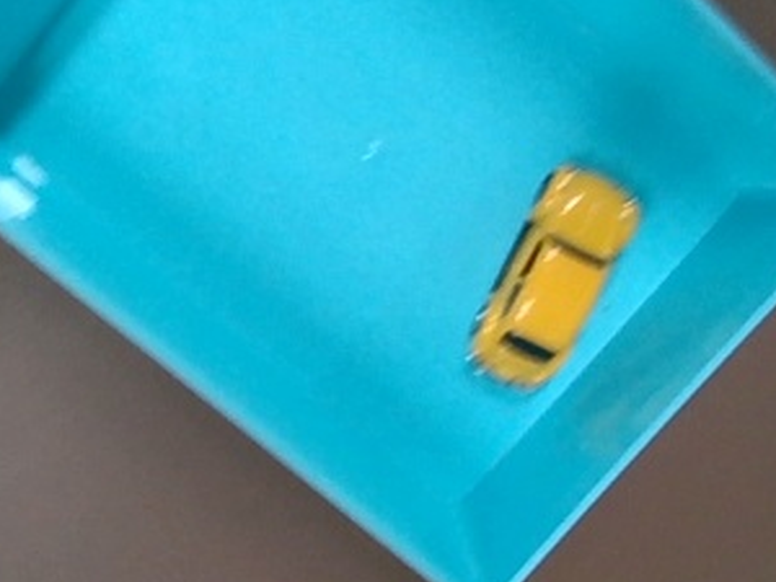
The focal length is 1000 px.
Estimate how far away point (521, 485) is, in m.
0.473
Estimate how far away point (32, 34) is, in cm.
44.5
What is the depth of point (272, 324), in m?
0.492
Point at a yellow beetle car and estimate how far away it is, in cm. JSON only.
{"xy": [583, 221], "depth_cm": 46.6}
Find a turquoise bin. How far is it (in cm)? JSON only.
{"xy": [254, 63], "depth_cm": 46.7}
